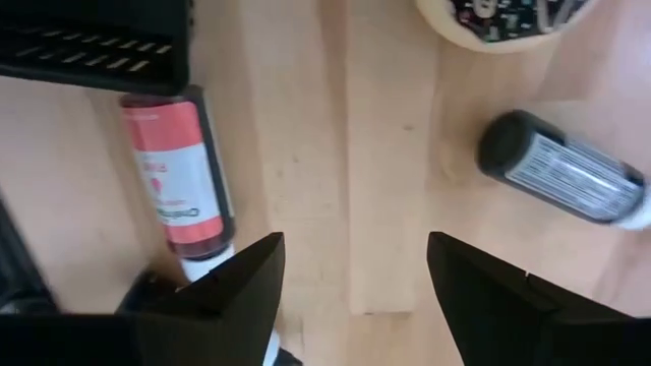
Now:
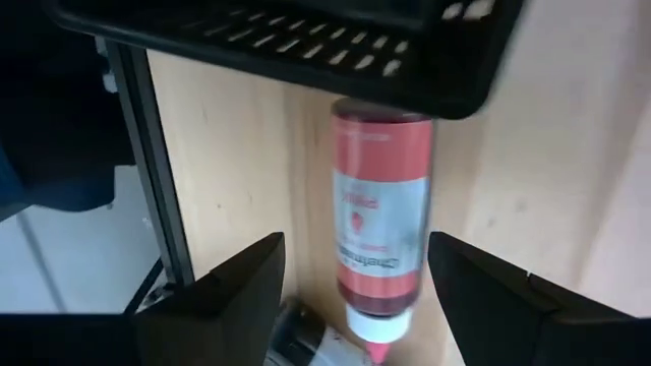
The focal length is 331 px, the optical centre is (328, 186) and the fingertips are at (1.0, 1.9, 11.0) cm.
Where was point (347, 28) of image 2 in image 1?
[120, 38]
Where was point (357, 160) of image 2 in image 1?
[142, 137]
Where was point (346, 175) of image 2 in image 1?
[140, 151]
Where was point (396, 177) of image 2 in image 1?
[175, 145]
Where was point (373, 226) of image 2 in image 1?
[168, 185]
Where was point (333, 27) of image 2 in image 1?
[104, 38]
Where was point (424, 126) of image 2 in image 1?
[184, 105]
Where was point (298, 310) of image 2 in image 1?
[147, 279]
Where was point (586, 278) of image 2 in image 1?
[352, 203]
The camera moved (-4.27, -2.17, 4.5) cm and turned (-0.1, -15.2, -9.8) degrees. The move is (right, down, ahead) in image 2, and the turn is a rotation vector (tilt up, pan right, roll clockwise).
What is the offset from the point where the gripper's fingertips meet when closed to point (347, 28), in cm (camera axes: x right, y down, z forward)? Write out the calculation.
Match in image 1: (120, 38)
Lens distortion: small
With the camera's turn undone = (120, 38) rotated by (0.1, 15.2, 9.8) degrees = (251, 30)
Parallax in x = 251 - 347 = -96 px
Pixels from centre = 251 - 328 = -77 px
Depth = (focal length × move right - pixels from centre × move ahead) / parallax = (331 × (-4.27) - (-77) × 4.5) / (-96) = (-1413.37 - (-346.5)) / (-96) = -1066.87 / (-96) = 11.1 cm
Right of the camera = (x - centre x) × depth / focal length = (347 - 328) × 11.1 / 331 = 0.6 cm
Down from the camera = (y - centre y) × depth / focal length = (28 - 186) × 11.1 / 331 = -5.3 cm
Offset = (right, down, depth) - fingertips = (0.6, -5.3, 11.1) - (1.0, 1.9, 11.0) = (-0.4, -7.2, 0.1) cm
If I closed now, would that point be between the fingertips? no
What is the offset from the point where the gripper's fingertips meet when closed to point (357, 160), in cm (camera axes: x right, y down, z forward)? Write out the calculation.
Match in image 1: (142, 137)
Lens distortion: small
With the camera's turn undone = (142, 137) rotated by (0.1, 15.2, 9.8) degrees = (254, 120)
Parallax in x = 254 - 357 = -103 px
Pixels from centre = 254 - 328 = -74 px
Depth = (focal length × move right - pixels from centre × move ahead) / parallax = (331 × (-4.27) - (-74) × 4.5) / (-103) = (-1413.37 - (-333)) / (-103) = -1080.37 / (-103) = 10.5 cm
Right of the camera = (x - centre x) × depth / focal length = (357 - 328) × 10.5 / 331 = 0.9 cm
Down from the camera = (y - centre y) × depth / focal length = (160 - 186) × 10.5 / 331 = -0.8 cm
Offset = (right, down, depth) - fingertips = (0.9, -0.8, 10.5) - (1.0, 1.9, 11.0) = (-0.1, -2.7, -0.5) cm
If I closed now, would that point be between the fingertips? no
